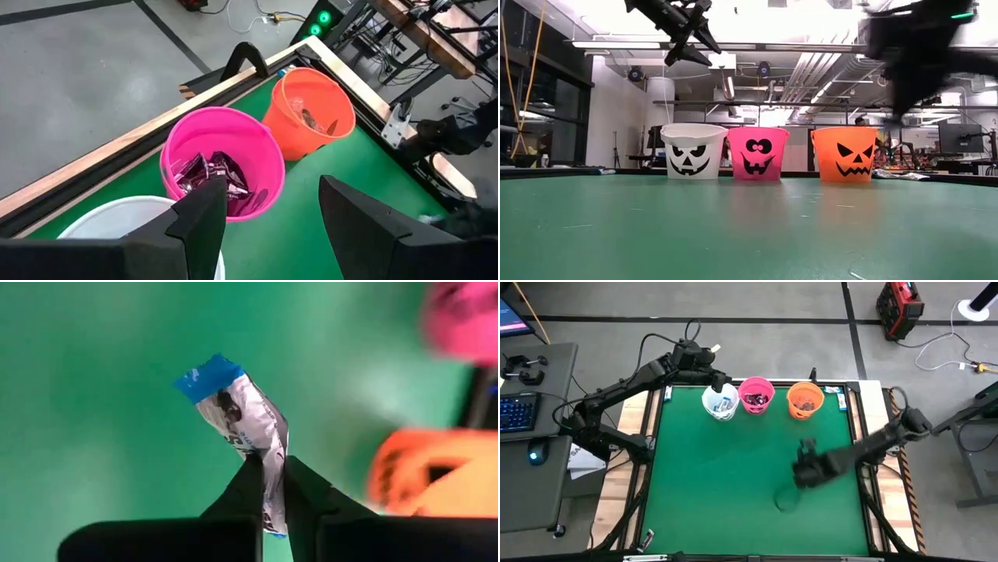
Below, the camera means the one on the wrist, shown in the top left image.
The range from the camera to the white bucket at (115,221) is 24 centimeters.
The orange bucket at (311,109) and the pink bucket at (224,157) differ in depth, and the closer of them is the pink bucket.
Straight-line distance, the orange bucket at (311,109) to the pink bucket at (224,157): 22 centimeters.
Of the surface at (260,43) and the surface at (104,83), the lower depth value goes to the surface at (104,83).
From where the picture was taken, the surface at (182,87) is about 156 centimeters away.
